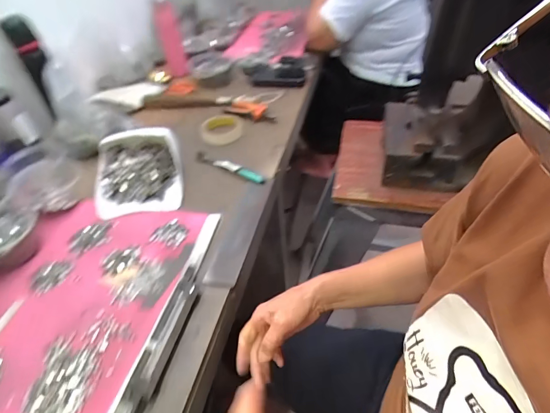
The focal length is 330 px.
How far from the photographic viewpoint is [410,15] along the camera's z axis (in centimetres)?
108.5

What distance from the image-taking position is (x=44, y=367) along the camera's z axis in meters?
0.41

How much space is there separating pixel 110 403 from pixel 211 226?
0.902 ft

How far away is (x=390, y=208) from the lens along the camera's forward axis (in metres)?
0.64

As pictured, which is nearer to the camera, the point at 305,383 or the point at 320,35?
the point at 305,383

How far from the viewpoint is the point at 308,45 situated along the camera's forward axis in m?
1.09

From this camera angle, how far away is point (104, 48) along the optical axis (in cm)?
97.6

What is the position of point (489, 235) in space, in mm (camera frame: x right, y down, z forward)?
(175, 24, 270)

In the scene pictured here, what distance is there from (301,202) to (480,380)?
131.8 centimetres

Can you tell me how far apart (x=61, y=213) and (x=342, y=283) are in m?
0.51

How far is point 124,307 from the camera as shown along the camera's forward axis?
1.506ft

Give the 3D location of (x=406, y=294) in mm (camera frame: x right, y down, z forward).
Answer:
(183, 123, 463)

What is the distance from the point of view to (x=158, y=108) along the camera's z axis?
0.91 m

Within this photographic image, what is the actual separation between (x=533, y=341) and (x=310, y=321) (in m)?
0.28

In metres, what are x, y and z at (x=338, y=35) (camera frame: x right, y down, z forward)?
(0.211, -0.563, 1.094)

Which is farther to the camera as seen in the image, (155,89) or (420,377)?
(155,89)

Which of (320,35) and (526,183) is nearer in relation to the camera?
(526,183)

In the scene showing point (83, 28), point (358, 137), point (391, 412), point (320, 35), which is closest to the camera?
point (391, 412)

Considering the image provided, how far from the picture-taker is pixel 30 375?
40.0cm

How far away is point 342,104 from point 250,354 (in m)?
1.01

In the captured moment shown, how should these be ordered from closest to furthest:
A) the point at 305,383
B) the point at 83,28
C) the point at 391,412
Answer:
the point at 391,412, the point at 305,383, the point at 83,28

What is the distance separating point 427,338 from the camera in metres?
0.31

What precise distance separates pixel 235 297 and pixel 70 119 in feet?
1.72
